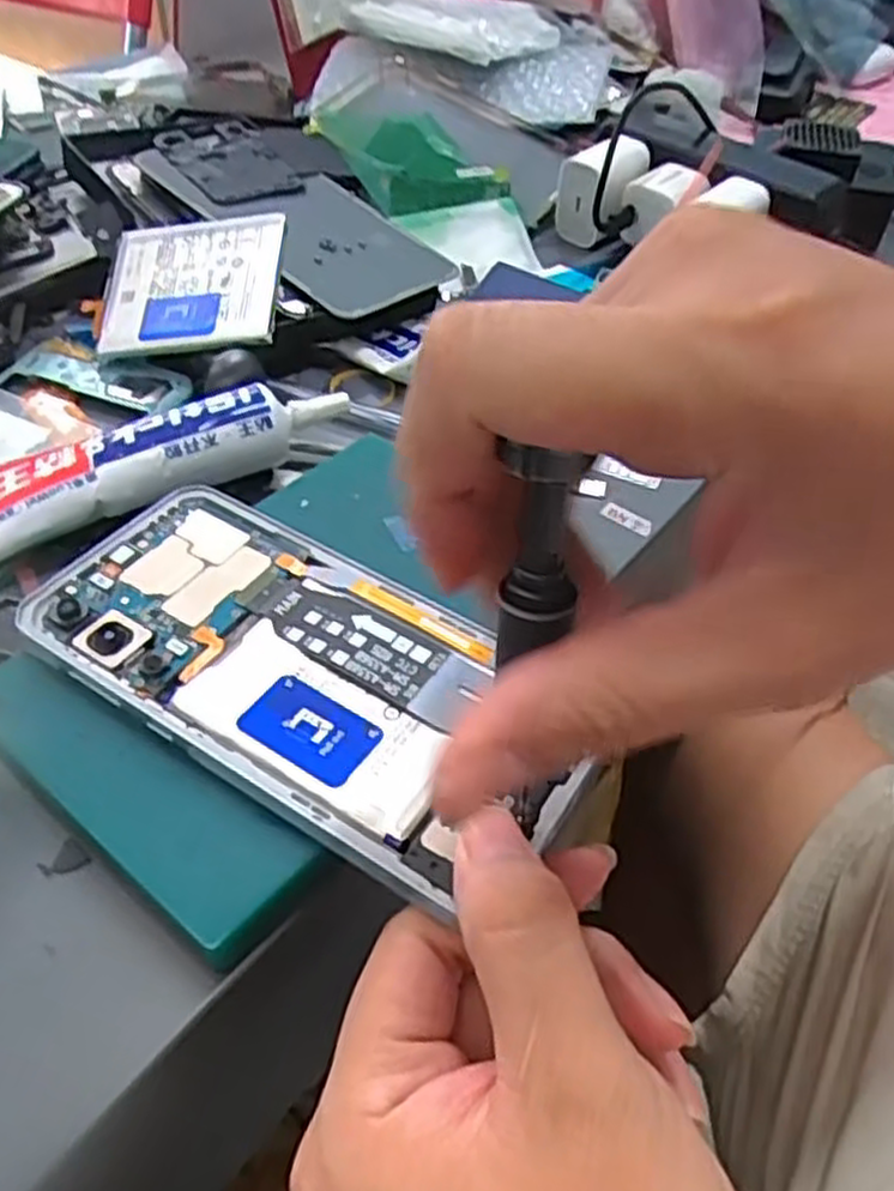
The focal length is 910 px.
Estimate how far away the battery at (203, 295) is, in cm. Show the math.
Edges: (104, 297), (279, 277)
True size parallel to the image plane ≈ 7.3 cm
Size in the image = √((279 - 104)² + (297 - 277)²) = 176 px
Depth = focal length × true size / size in the image = 910 × 7.3 / 176 = 37.7 cm
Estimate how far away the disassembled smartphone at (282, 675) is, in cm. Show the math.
Edges: (18, 605), (452, 884)
True size parallel to the image plane ≈ 14.3 cm
Size in the image = √((452 - 18)² + (884 - 605)²) = 516 px
Depth = focal length × true size / size in the image = 910 × 14.3 / 516 = 25.2 cm
